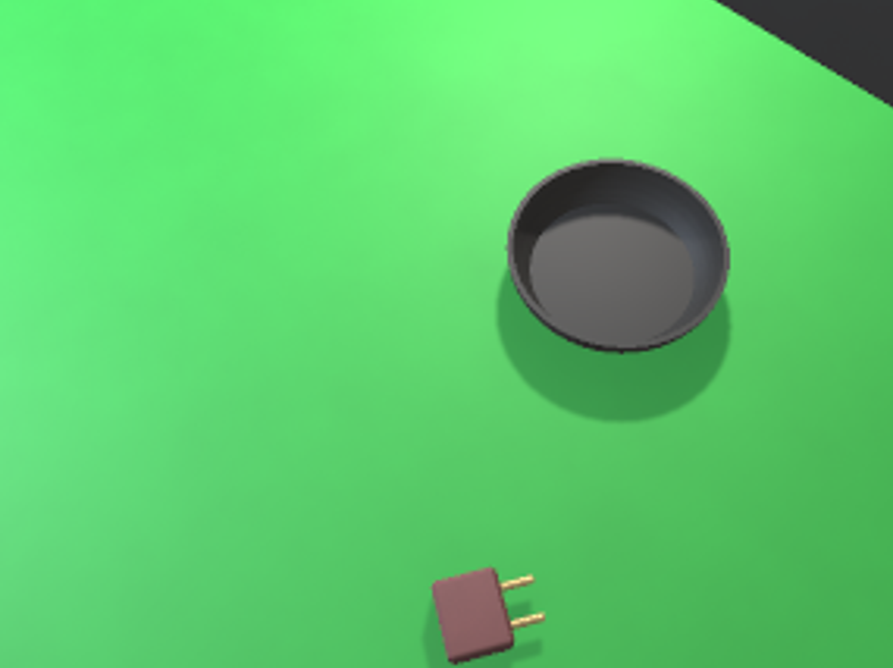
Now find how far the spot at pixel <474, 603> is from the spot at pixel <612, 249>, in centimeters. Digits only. 23.1
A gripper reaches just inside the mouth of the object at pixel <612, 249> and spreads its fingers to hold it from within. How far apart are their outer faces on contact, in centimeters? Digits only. 12.2
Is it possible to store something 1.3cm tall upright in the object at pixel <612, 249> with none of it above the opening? yes
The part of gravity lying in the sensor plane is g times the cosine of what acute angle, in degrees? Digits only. 63
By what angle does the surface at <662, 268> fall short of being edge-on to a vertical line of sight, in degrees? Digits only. 90
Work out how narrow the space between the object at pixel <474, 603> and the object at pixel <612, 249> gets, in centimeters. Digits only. 12.8
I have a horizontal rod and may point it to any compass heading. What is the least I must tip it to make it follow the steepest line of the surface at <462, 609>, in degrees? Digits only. 0
